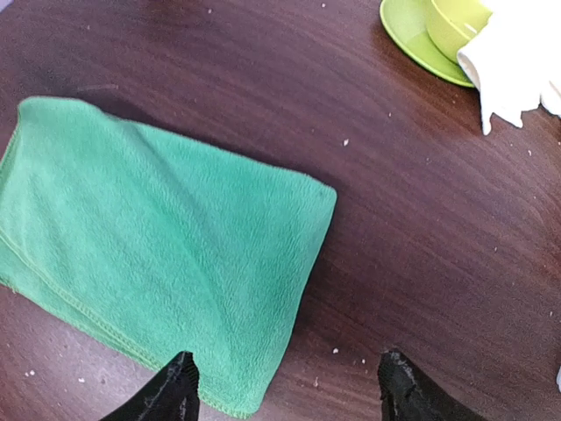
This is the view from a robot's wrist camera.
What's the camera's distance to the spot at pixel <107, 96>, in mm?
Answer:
217 mm
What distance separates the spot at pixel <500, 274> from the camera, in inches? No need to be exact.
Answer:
8 in
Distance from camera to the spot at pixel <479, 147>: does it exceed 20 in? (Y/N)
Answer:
N
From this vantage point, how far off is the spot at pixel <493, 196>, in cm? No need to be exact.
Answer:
22 cm
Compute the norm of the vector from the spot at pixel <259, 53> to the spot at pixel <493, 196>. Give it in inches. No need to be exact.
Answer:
10 in
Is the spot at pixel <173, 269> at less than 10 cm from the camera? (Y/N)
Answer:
N
